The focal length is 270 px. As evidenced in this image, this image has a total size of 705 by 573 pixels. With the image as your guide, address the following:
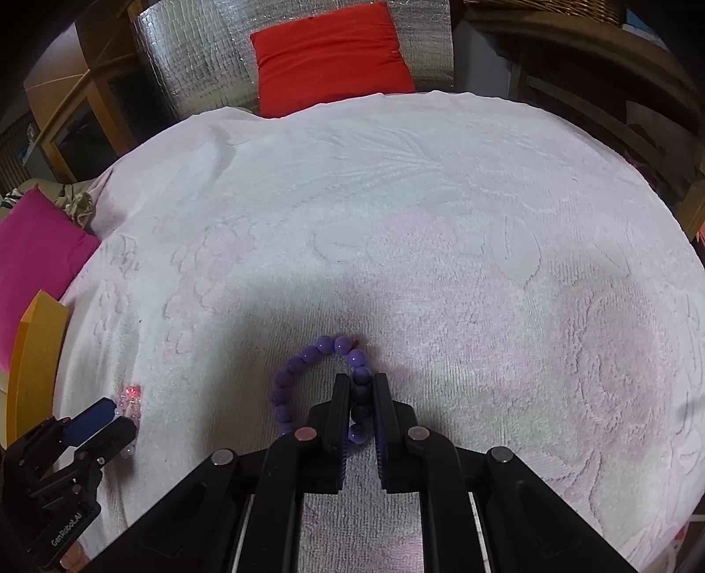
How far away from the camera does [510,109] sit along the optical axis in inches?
12.12

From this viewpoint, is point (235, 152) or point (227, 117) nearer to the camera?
point (235, 152)

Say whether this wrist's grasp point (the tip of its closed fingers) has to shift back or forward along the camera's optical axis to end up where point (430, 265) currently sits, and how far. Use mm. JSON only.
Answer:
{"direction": "forward", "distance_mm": 24}

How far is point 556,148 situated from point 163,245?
0.48m

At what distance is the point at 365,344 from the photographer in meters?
0.14

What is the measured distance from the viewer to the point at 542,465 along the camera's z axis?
0.09 m

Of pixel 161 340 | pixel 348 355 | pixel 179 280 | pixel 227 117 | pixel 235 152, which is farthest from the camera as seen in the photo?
pixel 227 117

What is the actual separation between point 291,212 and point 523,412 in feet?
0.67

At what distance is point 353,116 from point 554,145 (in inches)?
11.34

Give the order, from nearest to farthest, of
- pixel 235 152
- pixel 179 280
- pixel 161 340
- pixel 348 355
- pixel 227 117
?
pixel 348 355 → pixel 161 340 → pixel 179 280 → pixel 235 152 → pixel 227 117

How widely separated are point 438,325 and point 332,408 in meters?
0.07

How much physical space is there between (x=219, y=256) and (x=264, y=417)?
13.5 cm

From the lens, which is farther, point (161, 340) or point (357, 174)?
point (357, 174)

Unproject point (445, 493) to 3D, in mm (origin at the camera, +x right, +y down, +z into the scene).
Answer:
(20, 42, 49)

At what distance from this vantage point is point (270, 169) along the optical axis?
265 mm

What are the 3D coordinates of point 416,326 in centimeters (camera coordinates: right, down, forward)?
(3.1, 0.8, 13.6)

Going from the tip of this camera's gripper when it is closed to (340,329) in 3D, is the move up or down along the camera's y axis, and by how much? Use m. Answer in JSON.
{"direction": "up", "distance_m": 0.026}

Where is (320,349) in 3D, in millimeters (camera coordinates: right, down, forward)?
(-18, 20, 135)

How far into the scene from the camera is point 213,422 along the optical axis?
0.416ft

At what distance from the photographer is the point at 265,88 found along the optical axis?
49.7 cm

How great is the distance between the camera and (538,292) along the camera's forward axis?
0.13 m

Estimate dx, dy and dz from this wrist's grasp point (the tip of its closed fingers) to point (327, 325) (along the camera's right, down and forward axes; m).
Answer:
(-0.017, -0.029, 0.016)

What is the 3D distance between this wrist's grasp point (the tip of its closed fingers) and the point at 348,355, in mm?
16

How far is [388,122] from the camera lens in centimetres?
29.0

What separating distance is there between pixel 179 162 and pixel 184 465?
1.601 feet

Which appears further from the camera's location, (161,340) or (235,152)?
(235,152)

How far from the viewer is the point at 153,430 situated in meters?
0.13
